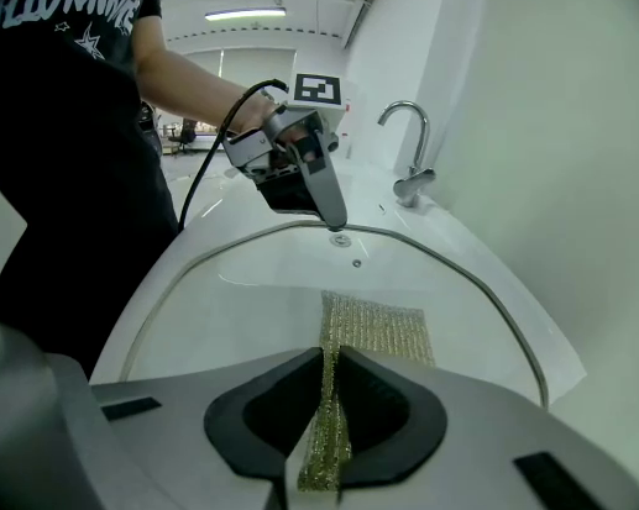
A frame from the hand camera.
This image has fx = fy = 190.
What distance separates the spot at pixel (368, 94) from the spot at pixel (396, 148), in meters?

Straight line: 0.762 m.

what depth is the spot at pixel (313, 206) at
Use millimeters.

Approximately 221 mm.

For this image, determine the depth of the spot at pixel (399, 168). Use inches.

That's 26.0 in.

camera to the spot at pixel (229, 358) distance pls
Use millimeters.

The spot at pixel (229, 358) sits about 131 mm away.

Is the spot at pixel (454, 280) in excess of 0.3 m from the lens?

no

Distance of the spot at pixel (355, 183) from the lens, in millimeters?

654 mm from the camera.

